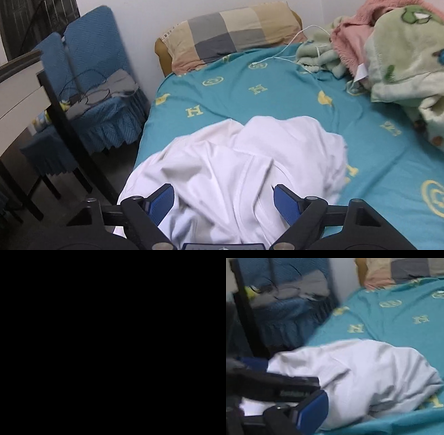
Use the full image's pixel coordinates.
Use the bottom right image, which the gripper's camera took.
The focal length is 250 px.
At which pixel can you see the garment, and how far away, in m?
[363,374], 0.351 m

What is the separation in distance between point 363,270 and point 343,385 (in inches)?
37.33

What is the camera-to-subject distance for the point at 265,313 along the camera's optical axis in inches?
47.34

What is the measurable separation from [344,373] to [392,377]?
0.224 ft

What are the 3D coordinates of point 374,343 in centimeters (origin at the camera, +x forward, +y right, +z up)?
(41.8, 6.6, 0.6)

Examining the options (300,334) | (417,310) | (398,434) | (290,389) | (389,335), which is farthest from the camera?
(300,334)

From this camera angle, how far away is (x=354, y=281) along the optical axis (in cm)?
139.1

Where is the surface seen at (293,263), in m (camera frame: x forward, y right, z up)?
(1.432, -0.258, 0.483)

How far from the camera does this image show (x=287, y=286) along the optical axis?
1.374 metres

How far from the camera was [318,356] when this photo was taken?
0.423 meters

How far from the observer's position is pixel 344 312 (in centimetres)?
86.6

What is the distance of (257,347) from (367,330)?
56.2 cm

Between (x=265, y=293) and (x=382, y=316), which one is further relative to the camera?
(x=265, y=293)

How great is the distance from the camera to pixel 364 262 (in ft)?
3.865

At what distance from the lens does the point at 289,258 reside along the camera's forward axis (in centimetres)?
143.1

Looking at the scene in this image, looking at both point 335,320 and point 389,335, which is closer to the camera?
point 389,335

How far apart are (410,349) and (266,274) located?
4.273ft

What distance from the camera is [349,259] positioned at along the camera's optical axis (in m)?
1.351
